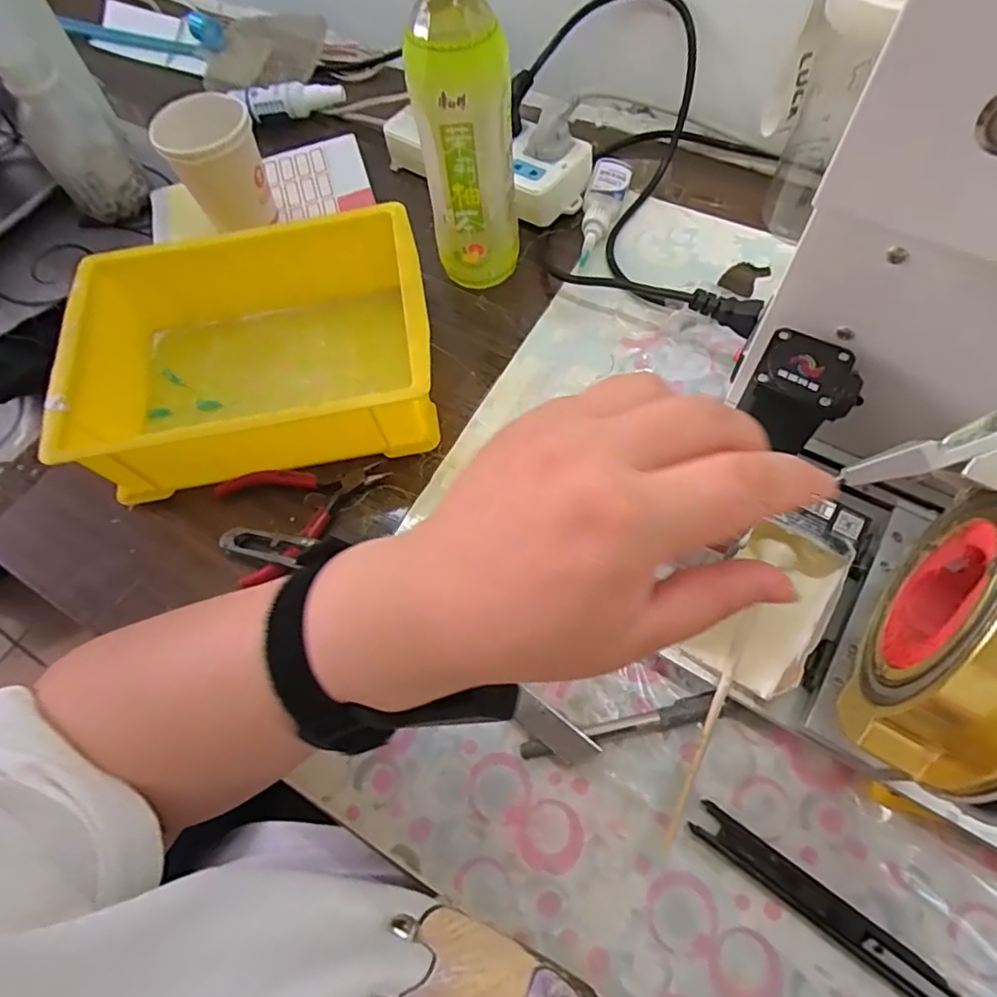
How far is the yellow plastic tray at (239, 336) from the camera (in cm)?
42.1
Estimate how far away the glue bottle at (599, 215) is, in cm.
49.3
